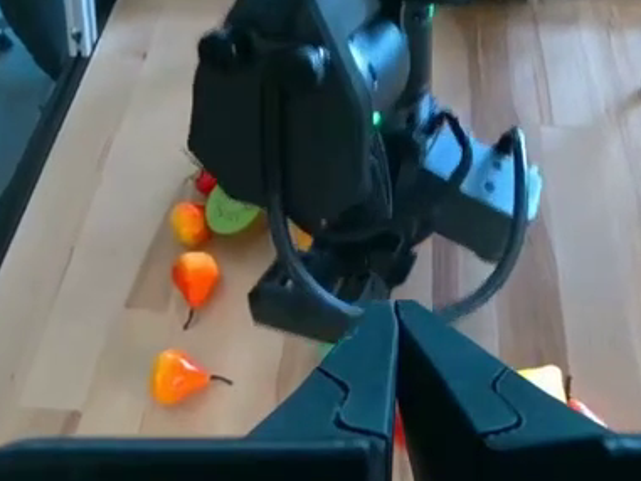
The distance between the lens and point (244, 132) is seven inches.
The camera sees point (83, 79) at a depth of nineteen inches.
Point (357, 330) has a depth from the camera of three inches.
Looking through the camera, point (22, 332) is about fifteen inches away.
Point (539, 111) is at a depth of seventeen inches.
The camera is separated from point (4, 216) by seventeen inches.
